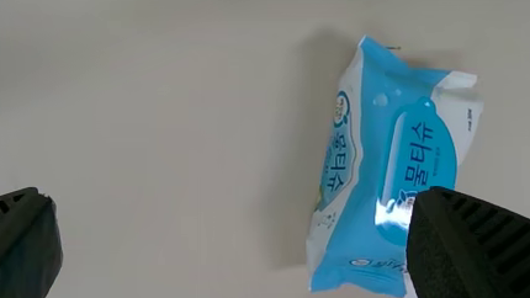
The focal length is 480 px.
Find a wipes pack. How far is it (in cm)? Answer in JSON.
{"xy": [391, 173], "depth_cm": 25.7}
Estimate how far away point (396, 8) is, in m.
0.322
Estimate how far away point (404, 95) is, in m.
0.268
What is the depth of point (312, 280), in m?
0.271
